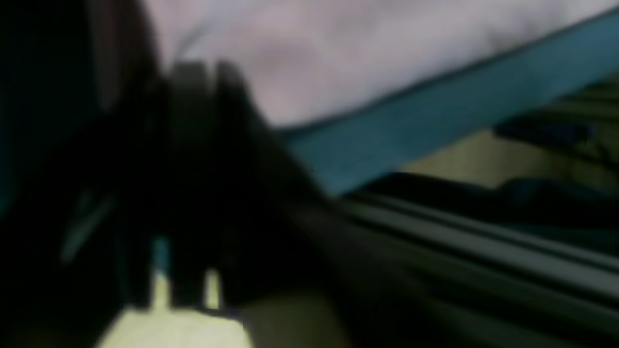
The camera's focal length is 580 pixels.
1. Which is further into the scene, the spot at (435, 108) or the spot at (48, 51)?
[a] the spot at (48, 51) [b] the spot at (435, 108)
b
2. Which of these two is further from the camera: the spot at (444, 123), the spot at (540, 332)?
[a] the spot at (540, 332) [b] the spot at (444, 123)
a
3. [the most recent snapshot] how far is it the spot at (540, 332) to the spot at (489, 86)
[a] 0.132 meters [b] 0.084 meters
a
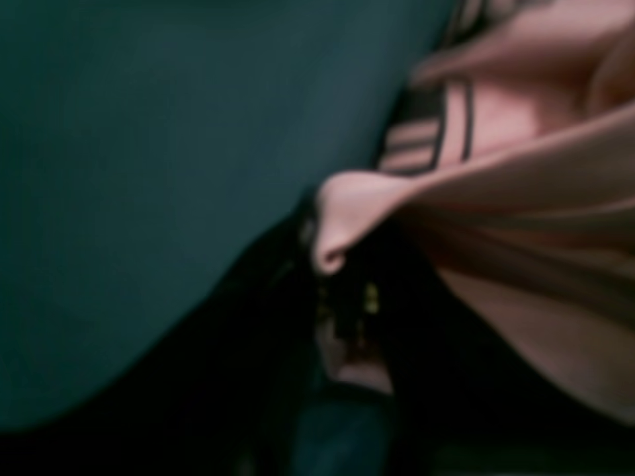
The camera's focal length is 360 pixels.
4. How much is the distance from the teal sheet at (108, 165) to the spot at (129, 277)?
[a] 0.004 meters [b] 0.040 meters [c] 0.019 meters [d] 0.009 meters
b
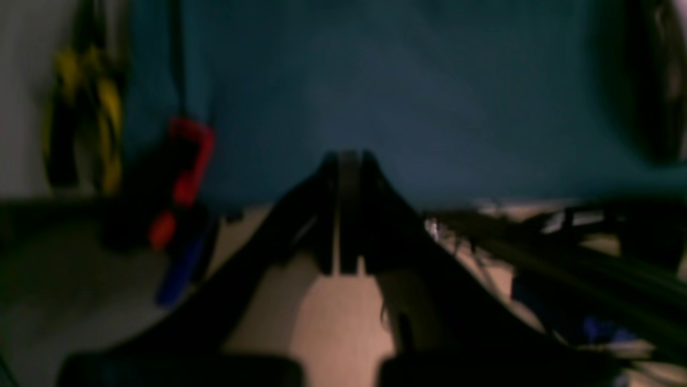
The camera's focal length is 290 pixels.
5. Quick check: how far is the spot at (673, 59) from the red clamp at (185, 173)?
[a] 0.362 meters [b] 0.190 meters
a
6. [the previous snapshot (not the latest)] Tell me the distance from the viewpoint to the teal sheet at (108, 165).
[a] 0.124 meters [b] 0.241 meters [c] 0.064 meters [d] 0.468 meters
a
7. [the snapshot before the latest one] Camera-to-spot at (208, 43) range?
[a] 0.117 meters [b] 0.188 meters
a
